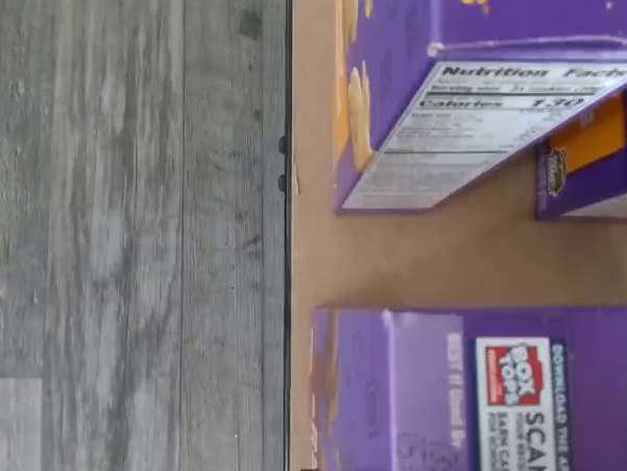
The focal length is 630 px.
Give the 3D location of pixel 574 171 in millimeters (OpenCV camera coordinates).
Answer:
(112, -27, 270)

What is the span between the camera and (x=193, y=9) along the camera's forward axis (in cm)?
38.7

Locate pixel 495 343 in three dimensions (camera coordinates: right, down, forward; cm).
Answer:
(3.0, 1.8, 10.3)

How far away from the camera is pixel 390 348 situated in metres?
0.104

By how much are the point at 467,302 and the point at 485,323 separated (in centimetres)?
20.8

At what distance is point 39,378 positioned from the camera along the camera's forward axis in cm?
35.6

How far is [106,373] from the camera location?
359mm

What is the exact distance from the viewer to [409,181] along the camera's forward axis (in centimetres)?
22.5

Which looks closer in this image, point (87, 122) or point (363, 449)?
point (363, 449)

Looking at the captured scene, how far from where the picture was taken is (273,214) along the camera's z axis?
0.376 meters

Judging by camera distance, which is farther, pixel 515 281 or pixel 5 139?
pixel 5 139

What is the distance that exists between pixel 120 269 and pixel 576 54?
30.3 cm

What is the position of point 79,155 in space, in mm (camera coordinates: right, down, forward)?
(-136, -47, 372)

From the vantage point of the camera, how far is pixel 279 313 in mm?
370

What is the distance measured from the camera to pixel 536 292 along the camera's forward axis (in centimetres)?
30.7

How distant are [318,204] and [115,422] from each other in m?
0.172

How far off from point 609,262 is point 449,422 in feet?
0.798

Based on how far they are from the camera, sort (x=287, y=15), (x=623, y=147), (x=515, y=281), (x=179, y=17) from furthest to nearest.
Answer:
(x=179, y=17), (x=287, y=15), (x=515, y=281), (x=623, y=147)

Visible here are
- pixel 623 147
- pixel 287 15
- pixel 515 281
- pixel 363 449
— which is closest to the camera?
pixel 363 449

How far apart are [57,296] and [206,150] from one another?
11.8cm

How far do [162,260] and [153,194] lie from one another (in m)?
0.039

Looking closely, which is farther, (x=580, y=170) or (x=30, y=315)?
(x=30, y=315)

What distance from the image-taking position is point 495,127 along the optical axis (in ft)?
0.518
